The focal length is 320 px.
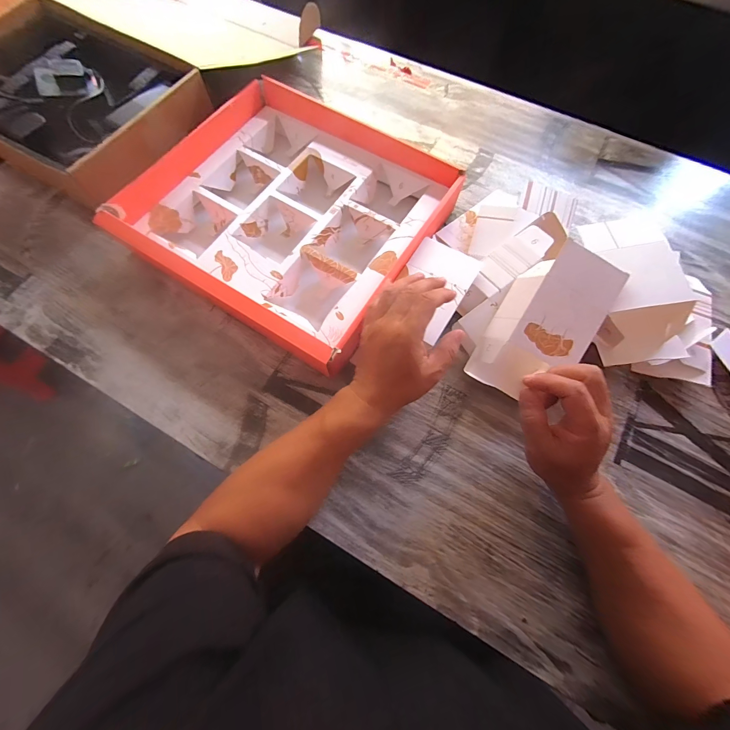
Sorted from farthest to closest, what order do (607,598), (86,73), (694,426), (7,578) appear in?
(7,578)
(86,73)
(694,426)
(607,598)

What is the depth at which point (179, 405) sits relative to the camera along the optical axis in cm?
40.9

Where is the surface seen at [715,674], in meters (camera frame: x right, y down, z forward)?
(0.288, 0.254, 0.265)

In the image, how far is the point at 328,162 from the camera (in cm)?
49.2

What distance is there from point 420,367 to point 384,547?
0.681 ft

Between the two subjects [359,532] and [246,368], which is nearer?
[359,532]

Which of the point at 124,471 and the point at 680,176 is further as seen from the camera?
the point at 124,471

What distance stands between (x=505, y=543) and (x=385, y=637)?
0.538ft

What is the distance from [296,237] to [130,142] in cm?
27.7

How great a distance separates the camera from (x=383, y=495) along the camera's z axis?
379 millimetres

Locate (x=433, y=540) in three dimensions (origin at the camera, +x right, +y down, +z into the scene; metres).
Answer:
(0.078, 0.198, 0.363)

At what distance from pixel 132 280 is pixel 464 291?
0.459 meters

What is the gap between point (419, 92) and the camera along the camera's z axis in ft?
1.977

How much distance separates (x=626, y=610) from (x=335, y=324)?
0.407 meters

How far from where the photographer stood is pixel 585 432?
287mm

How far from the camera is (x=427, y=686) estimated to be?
1.044 feet

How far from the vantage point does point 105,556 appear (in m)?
1.008

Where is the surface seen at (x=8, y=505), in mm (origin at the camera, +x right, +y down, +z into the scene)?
(-1183, 467, 1070)

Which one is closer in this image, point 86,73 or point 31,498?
point 86,73

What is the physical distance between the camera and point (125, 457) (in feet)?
3.509

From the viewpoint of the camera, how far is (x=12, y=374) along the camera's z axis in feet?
3.361

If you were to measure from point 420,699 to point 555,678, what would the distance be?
13.9 cm

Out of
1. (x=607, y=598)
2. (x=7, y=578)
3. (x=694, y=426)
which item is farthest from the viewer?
(x=7, y=578)
